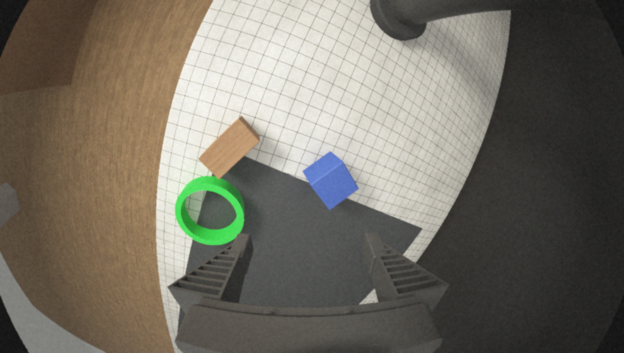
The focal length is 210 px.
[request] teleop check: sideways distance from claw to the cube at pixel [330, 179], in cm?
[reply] It's 2.7 cm right.
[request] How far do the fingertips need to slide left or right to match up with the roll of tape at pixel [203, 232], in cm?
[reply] About 14.7 cm left, I think.
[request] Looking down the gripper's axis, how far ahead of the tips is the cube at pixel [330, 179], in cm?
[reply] About 10.3 cm along the axis.
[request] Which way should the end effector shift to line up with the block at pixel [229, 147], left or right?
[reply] Pretty sure it's left.
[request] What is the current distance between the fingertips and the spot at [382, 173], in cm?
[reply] It measures 20.7 cm.
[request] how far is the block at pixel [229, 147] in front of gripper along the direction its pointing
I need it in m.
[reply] About 0.089 m along the axis.
